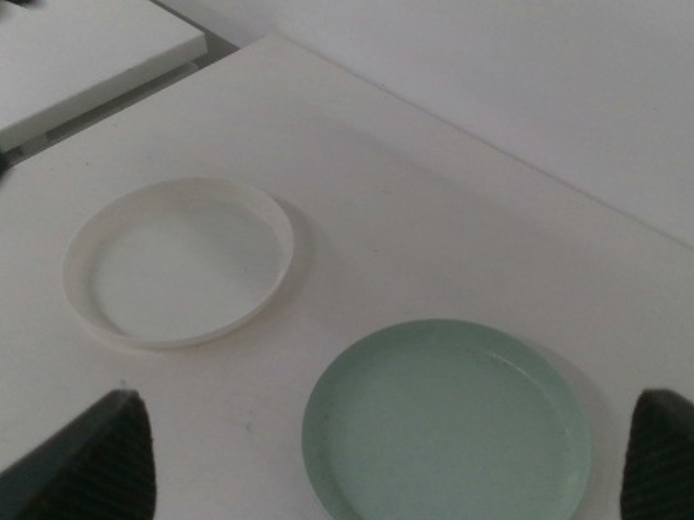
The depth of point (x=0, y=250) is 666 millimetres.
The camera is separated from point (x=500, y=204) by 702 millimetres.
Between point (x=142, y=391) and point (x=384, y=238), the one that lies farther from the camera is point (x=384, y=238).
Looking through the camera, point (x=543, y=37) is about 641 millimetres away.
The camera depth at point (x=307, y=210) is 695 millimetres.
Point (x=37, y=109) sits 808 millimetres from the camera.
The real-world distance between point (x=543, y=37) and point (x=384, y=238) is approximately 211 millimetres.
